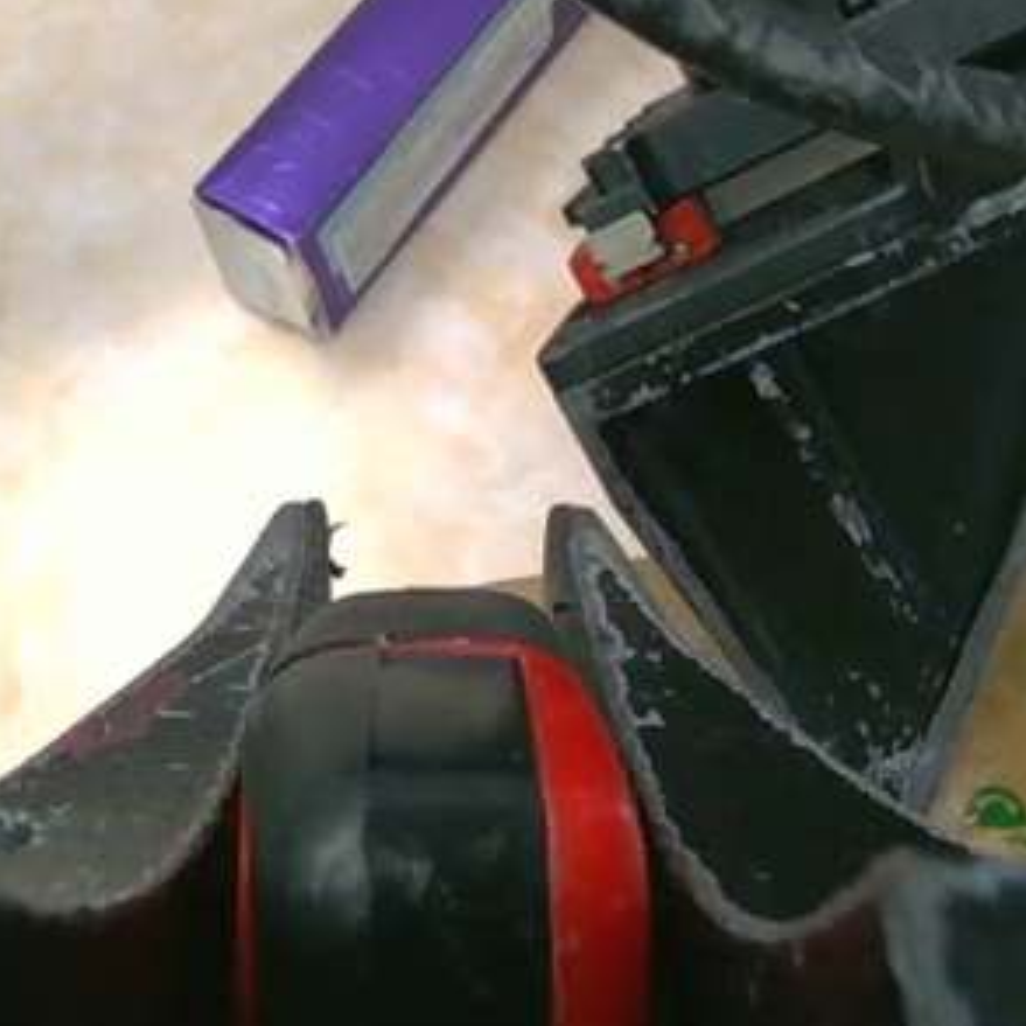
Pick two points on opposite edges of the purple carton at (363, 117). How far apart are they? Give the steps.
Actual span ≈ 5.9 cm
Opposite edges: (303, 70), (449, 184)
Span in pixels = √((449 - 303)² + (184 - 70)²) = 185 px
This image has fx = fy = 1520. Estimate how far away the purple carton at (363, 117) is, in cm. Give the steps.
Distance from the camera = focal length × actual span / span in pixels = 1520 × 5.9 / 185 = 48.5 cm
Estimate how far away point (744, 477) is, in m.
0.189
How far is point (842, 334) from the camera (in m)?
0.181
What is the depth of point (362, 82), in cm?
45.3
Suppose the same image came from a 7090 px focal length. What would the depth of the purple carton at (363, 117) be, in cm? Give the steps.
Distance from the camera = focal length × actual span / span in pixels = 7090 × 5.9 / 185 = 226.1 cm
